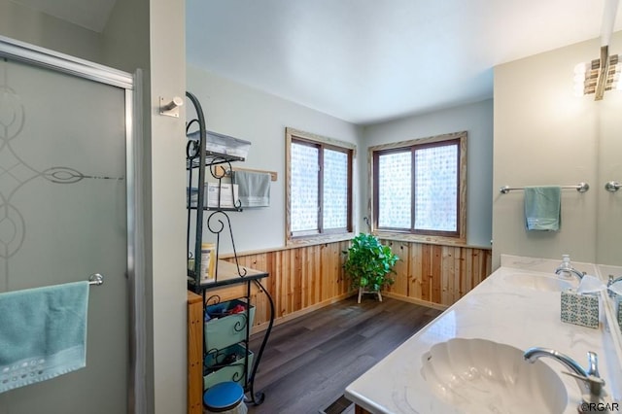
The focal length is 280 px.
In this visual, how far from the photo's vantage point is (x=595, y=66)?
177 cm

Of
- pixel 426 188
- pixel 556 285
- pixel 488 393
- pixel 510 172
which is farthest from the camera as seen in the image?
pixel 426 188

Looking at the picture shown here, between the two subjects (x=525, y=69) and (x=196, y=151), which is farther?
(x=525, y=69)

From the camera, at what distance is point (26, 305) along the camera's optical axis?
108cm

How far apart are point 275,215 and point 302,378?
1.59 metres

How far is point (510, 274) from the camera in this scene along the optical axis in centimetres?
205

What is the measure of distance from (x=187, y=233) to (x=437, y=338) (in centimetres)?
122

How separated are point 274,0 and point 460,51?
4.84 ft

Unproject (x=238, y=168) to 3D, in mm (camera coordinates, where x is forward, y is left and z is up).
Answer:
(2744, 700, 371)

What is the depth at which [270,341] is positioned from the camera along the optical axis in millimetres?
2748

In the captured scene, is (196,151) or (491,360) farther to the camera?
(196,151)

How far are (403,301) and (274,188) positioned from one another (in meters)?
2.33

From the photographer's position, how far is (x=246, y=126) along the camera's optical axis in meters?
2.88

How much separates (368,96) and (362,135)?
3.91ft

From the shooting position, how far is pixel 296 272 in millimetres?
3365

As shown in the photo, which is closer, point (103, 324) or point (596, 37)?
point (103, 324)

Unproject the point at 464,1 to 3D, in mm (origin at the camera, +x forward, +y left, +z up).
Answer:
(1635, -881, 1183)

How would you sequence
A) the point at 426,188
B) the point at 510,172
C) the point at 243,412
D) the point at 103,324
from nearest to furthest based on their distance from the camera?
the point at 103,324 < the point at 243,412 < the point at 510,172 < the point at 426,188

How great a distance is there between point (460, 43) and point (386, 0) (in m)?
0.79

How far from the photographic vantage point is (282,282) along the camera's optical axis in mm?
3191

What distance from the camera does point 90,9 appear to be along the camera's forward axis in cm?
178

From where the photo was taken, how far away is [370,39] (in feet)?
6.64

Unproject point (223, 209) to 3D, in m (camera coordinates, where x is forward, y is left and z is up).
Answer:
(1.63, 0.50, -0.01)
